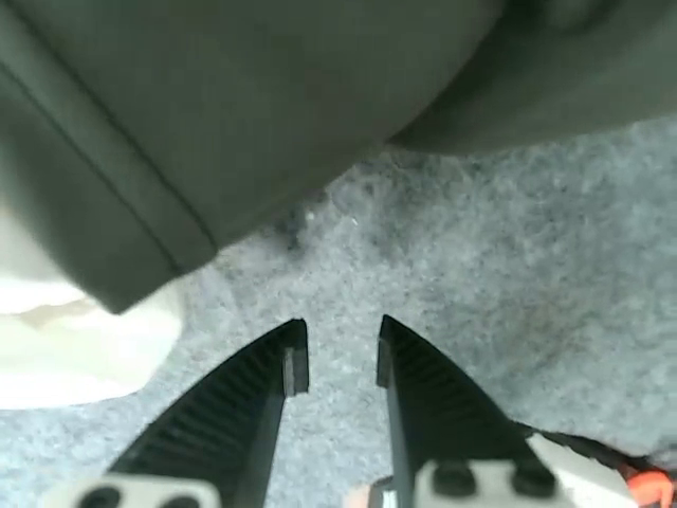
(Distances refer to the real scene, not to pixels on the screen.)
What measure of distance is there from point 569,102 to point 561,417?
11.4 centimetres

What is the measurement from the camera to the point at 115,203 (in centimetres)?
7.5

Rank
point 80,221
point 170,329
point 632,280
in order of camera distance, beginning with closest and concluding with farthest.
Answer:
point 80,221 → point 170,329 → point 632,280

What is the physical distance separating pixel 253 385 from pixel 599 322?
0.12 m

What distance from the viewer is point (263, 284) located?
0.14 metres

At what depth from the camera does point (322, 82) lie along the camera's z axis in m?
0.09

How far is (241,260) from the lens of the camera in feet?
0.44

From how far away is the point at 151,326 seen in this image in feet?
0.33

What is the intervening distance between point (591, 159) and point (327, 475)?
0.490ft

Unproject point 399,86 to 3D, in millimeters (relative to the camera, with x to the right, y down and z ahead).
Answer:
(14, -32, 95)

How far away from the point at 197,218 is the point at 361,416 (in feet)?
0.40

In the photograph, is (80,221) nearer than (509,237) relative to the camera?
Yes

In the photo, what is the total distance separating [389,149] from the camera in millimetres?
117

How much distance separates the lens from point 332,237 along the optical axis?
13.1 centimetres

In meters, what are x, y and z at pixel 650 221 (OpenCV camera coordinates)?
(0.091, -0.008, 0.138)

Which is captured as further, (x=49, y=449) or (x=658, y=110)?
(x=49, y=449)

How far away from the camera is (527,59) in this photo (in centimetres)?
10.4

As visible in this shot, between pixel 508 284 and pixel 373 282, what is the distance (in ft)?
0.14

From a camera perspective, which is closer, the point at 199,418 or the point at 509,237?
the point at 199,418

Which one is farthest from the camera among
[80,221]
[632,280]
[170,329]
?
[632,280]

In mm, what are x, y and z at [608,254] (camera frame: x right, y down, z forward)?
(83, 1, 144)

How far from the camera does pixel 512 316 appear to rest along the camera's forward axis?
6.12 inches

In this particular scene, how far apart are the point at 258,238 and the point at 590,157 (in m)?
0.09
